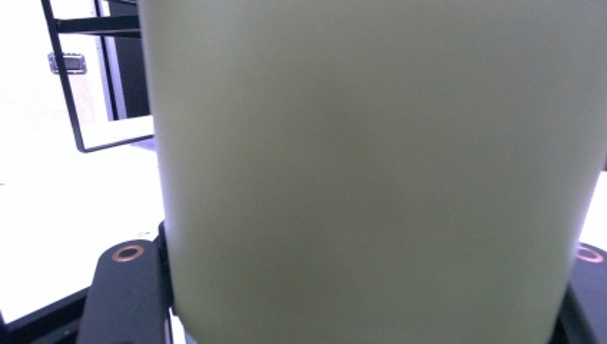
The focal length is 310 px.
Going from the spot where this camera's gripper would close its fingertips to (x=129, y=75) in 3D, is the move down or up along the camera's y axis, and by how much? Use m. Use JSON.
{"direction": "up", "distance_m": 0.554}

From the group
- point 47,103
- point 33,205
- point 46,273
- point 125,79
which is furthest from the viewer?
point 125,79

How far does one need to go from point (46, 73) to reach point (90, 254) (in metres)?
1.81

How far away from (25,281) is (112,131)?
0.40 meters

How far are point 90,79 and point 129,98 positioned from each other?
0.20 m

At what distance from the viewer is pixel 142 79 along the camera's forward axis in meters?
1.81

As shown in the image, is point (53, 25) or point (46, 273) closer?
point (46, 273)

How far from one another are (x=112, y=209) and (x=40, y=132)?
67.48 inches

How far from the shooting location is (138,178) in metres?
0.31

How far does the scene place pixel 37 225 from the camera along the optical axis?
0.723 feet

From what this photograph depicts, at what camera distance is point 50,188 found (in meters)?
0.28

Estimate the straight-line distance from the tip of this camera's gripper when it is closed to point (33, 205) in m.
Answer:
0.27

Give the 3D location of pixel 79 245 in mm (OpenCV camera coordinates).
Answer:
(-144, 48, 199)

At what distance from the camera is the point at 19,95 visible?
1430 millimetres

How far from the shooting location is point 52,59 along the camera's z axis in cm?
152.0

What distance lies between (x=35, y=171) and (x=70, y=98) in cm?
9.9

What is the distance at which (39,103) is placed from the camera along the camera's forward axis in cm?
149.1

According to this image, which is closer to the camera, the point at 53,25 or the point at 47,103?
the point at 53,25

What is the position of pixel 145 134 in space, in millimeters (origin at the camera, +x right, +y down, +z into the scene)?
(-249, -59, 488)

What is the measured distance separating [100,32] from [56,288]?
0.28 metres

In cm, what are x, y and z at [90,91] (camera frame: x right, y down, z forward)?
(-114.3, -43.2, 166.2)

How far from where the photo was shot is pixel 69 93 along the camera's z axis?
0.37 m

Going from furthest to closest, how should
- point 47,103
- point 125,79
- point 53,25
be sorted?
point 125,79 > point 47,103 > point 53,25

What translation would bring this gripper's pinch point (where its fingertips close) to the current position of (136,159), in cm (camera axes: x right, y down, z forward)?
(-20.4, -2.0, 25.1)

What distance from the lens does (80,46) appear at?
1.61 metres

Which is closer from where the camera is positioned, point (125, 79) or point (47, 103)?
point (47, 103)
